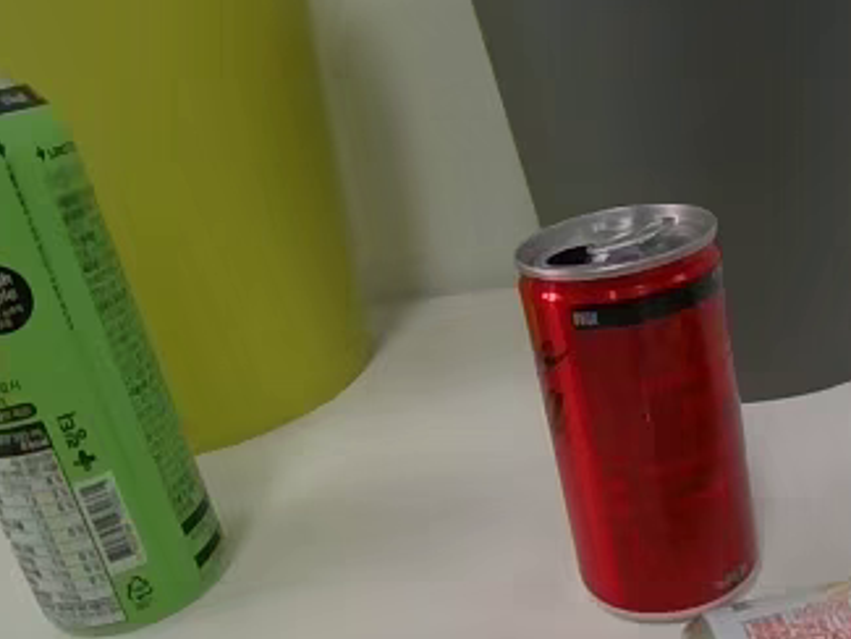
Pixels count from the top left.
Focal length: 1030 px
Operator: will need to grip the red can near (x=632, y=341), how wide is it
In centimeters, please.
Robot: I'd say 5.0 centimeters.
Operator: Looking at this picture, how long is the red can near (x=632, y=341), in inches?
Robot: Around 4.4 inches, longest side.
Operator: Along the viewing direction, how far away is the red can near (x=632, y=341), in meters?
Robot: I'd say 0.249 meters.
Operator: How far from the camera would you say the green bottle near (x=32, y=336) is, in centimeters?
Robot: Maybe 28.6 centimeters.
